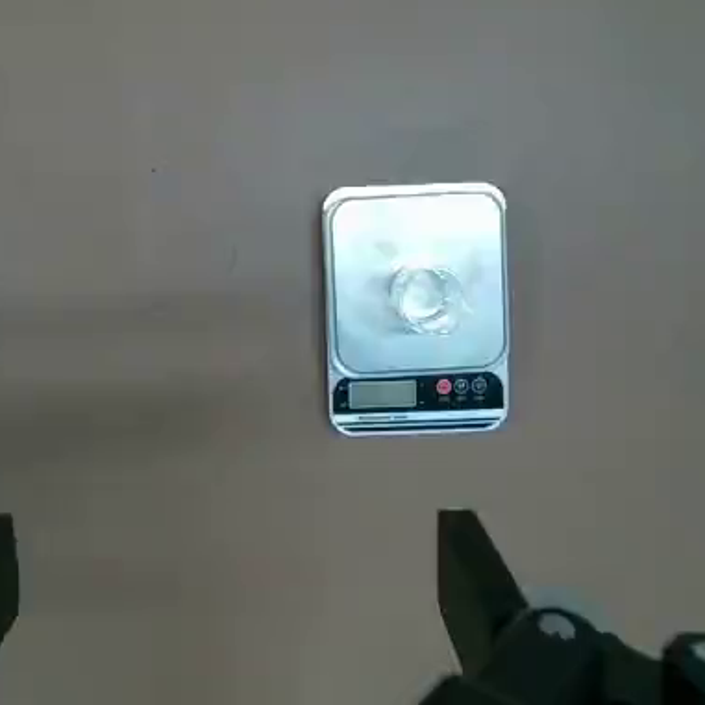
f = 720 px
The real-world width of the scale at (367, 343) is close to fifteen centimetres.
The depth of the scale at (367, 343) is fifty-eight centimetres.
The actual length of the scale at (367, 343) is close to twenty centimetres.
